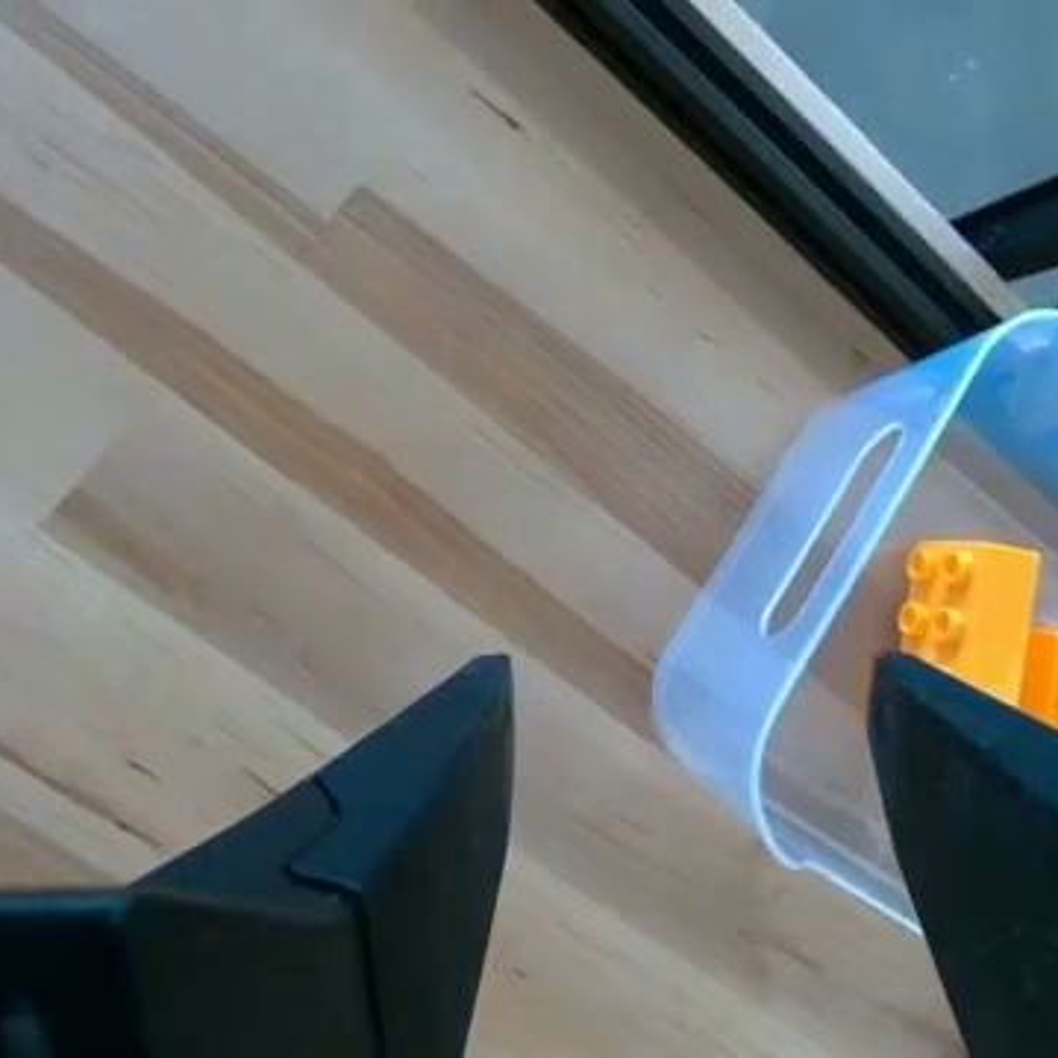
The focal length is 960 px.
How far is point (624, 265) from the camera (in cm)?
26.5
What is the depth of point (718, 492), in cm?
27.6
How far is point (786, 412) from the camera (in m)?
0.282
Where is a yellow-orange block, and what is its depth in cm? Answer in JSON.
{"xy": [965, 618], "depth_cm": 26.3}
